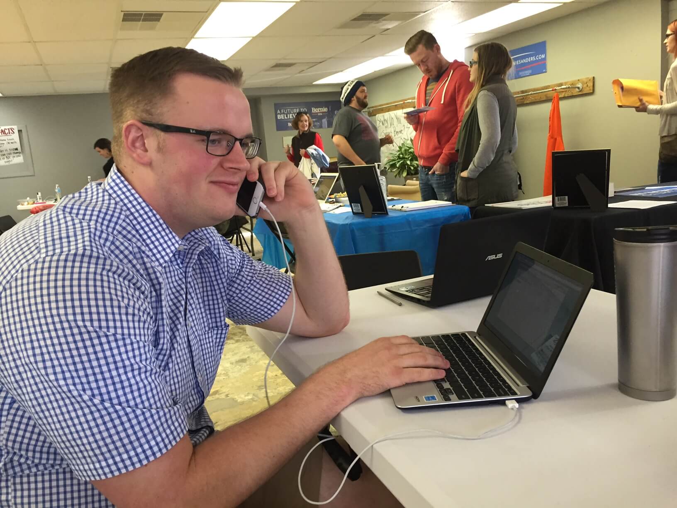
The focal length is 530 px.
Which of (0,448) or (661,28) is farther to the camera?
(661,28)

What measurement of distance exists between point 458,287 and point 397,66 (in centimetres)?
900

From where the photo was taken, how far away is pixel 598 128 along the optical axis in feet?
20.7

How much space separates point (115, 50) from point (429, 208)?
496cm

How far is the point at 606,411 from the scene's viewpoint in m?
0.79

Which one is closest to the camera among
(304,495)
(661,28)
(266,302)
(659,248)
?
(659,248)

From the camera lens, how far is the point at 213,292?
1208 millimetres

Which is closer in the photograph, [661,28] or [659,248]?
[659,248]

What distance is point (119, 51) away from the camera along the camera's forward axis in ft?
21.0

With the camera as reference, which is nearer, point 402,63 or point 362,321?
point 362,321

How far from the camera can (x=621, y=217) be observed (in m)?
2.32

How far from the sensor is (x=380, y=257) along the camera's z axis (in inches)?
80.2

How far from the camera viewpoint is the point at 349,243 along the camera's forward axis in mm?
2959

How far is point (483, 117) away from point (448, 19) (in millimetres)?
3624

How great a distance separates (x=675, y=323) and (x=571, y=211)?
1822 mm

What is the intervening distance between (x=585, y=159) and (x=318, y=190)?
7.33 ft

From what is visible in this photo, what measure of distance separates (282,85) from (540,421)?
1113 centimetres

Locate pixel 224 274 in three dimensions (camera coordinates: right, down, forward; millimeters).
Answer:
(-266, 49, 1240)

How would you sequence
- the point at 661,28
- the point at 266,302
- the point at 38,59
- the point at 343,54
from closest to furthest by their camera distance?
1. the point at 266,302
2. the point at 661,28
3. the point at 38,59
4. the point at 343,54

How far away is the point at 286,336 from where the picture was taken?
1.27 meters

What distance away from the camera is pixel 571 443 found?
28.0 inches

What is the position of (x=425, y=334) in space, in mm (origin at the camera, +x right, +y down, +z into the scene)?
(194, 178, 1185)

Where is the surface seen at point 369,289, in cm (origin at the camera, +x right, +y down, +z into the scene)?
(10, 11, 165)
